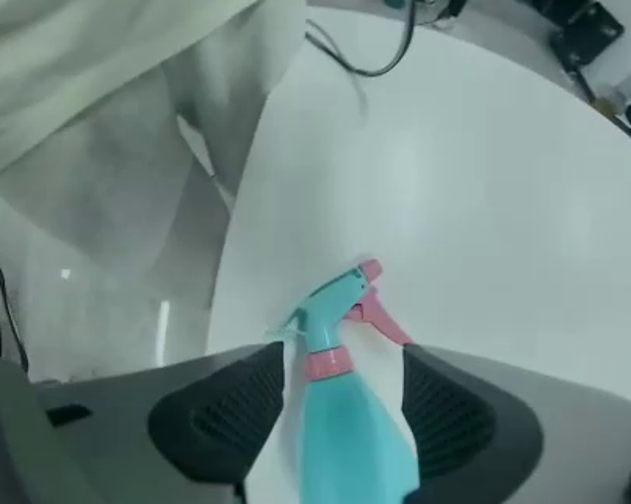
Tell me the distance from the viewpoint to the point at [324, 227]. Use millimeters. No need to be exact.
Around 193 mm
Tell me the distance from the viewpoint to the point at [334, 116]. Use millimeters. No need to be exact.
Around 214 mm
Tell me the distance from the viewpoint to the point at [393, 80]. Use millimeters. No need to be exact.
Around 226 mm
Tell me the distance from the viewpoint to the point at [519, 356]. Use millimeters. No need to be exact.
Around 171 mm
Tell me the distance from the viewpoint to the point at [420, 201]. Use millimeters. No need to be exact.
Around 199 mm
Tell me the distance from the viewpoint to the point at [492, 33]. Use millimeters. No need to be exact.
Around 1385 mm
Let me know the depth of the point at [299, 63]. Use millimeters. No need to be exact.
Around 228 mm
